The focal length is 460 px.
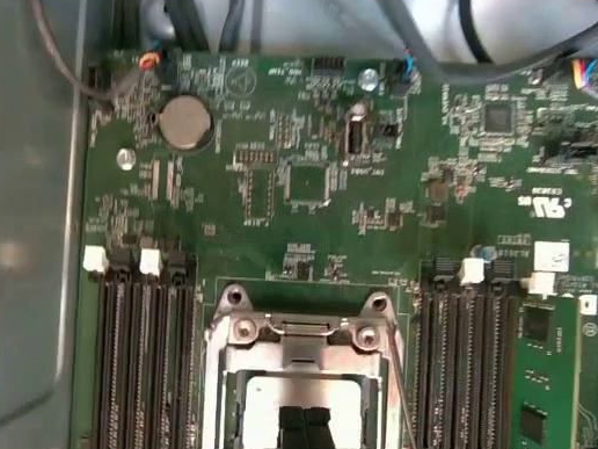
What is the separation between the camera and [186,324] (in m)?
0.17

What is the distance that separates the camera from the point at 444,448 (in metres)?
0.17

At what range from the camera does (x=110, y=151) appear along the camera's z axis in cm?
18.2

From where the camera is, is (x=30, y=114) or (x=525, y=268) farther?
(x=525, y=268)

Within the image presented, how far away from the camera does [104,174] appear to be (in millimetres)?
181

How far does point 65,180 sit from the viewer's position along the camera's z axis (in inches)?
6.76

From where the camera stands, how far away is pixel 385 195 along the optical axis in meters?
0.18

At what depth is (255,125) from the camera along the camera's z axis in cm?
18.4

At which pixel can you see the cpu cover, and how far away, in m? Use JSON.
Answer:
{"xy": [223, 386], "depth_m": 0.170}

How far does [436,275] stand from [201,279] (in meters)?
0.09

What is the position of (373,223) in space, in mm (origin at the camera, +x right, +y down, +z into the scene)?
(29, 0, 181)

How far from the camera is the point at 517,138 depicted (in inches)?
7.29

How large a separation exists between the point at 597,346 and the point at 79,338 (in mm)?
201

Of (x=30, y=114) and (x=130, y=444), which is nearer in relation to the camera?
(x=30, y=114)

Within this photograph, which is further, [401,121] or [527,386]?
[401,121]

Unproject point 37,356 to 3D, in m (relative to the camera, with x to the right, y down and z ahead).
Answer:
(-0.091, 0.046, 0.153)

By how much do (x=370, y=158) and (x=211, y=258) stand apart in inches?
2.89

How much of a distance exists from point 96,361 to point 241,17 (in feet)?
0.51
